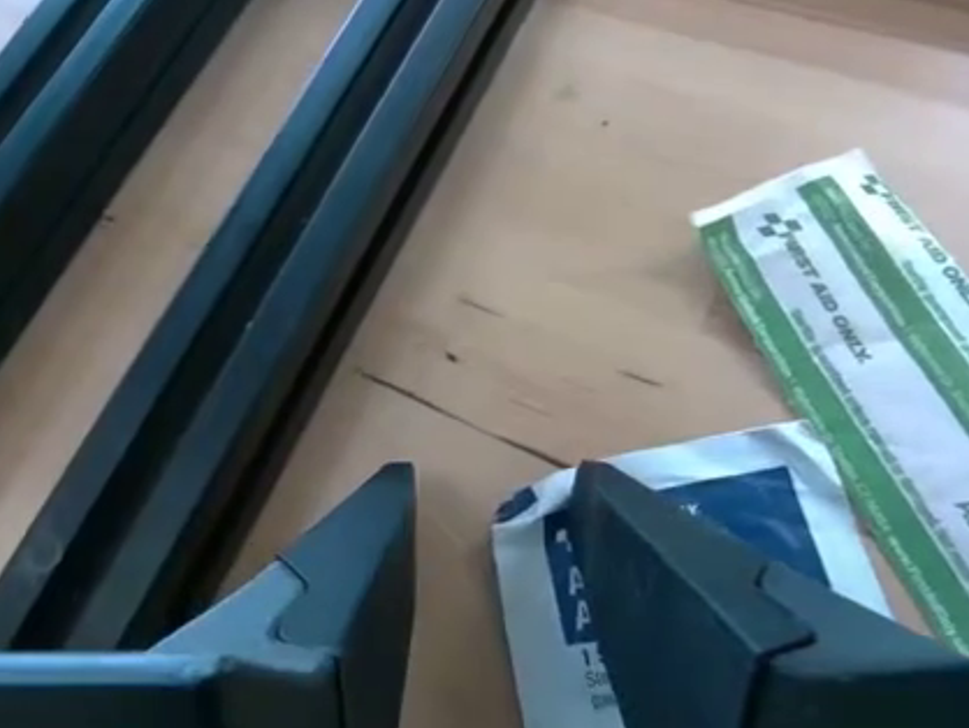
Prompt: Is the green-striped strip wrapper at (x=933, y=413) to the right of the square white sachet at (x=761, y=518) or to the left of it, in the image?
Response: Right

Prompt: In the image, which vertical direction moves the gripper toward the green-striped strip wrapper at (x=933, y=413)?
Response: Up

